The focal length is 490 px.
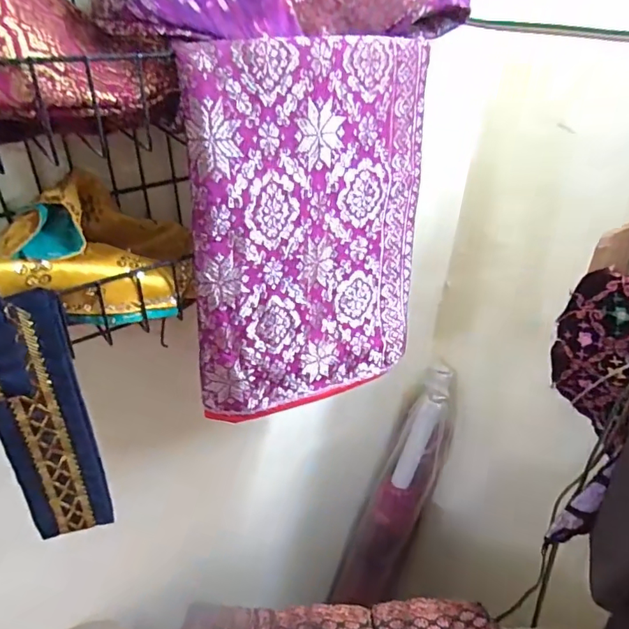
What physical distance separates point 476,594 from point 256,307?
2.737ft

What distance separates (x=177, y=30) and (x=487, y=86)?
0.471 metres

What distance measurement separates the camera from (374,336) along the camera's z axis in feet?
1.532

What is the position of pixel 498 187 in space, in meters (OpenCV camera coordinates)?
(0.250, -0.173, 0.663)

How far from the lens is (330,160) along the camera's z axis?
0.367 m

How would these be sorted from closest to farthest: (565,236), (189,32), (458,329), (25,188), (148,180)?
(189,32) → (25,188) → (148,180) → (565,236) → (458,329)

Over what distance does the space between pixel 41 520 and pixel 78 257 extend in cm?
18.5

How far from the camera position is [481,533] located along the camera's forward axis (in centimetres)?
93.7

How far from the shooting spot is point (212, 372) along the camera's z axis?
1.300ft

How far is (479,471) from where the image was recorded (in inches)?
37.38

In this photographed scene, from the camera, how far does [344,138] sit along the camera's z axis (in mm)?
366

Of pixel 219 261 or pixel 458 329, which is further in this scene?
pixel 458 329

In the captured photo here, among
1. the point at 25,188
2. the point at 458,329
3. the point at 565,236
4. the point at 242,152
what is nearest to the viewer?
the point at 242,152

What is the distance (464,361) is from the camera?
0.788 m

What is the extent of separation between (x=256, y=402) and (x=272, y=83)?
0.839 feet

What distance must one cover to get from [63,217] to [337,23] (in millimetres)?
247

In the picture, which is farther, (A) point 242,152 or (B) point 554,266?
(B) point 554,266

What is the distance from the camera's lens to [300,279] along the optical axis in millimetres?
394

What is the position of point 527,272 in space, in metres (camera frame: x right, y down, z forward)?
(0.288, -0.057, 0.661)

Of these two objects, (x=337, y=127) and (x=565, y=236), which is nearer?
(x=337, y=127)

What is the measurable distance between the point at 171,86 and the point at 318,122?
103 mm

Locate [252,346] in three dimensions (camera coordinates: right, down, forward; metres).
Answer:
(-0.050, 0.026, 0.396)

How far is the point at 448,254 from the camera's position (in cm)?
75.6
